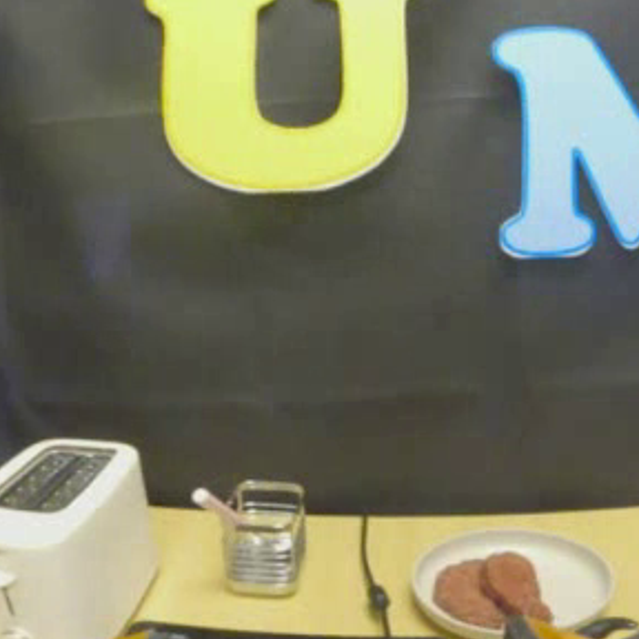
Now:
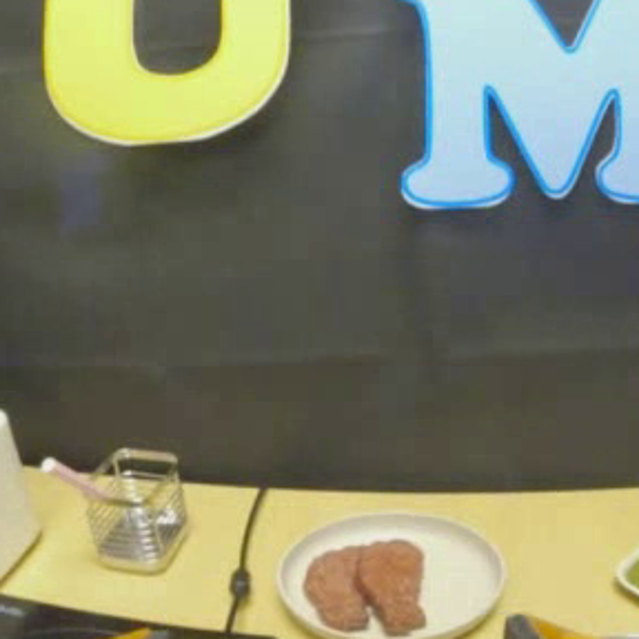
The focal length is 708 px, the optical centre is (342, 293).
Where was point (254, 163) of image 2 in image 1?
[361, 211]
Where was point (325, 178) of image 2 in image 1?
[425, 227]
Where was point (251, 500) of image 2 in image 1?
[357, 525]
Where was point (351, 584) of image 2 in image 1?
[480, 592]
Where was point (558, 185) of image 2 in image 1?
[632, 237]
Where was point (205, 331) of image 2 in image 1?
[313, 368]
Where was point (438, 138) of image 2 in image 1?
[532, 195]
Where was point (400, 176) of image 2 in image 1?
[498, 228]
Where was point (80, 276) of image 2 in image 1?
[190, 315]
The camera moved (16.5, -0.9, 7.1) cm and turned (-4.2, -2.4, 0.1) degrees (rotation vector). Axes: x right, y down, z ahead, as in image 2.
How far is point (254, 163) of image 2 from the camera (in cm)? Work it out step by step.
Match in image 1: (361, 211)
Lens distortion: too large to triangulate
Depth ≈ 78.2 cm
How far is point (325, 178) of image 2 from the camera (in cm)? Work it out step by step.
Match in image 1: (425, 227)
Lens distortion: too large to triangulate
Depth ≈ 78.0 cm
